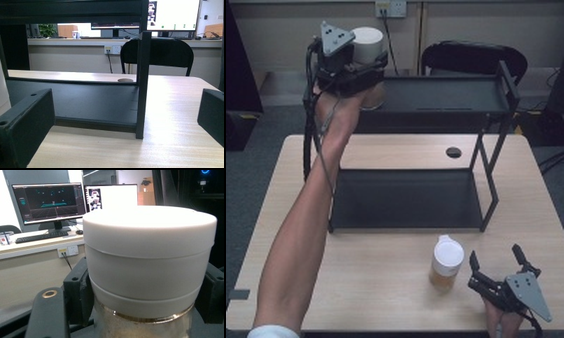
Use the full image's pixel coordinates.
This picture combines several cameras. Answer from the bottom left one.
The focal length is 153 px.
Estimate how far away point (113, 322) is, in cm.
7.1
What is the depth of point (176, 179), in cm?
131.8
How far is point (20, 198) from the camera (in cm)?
134.9
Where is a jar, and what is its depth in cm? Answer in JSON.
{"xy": [149, 264], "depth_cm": 5.5}
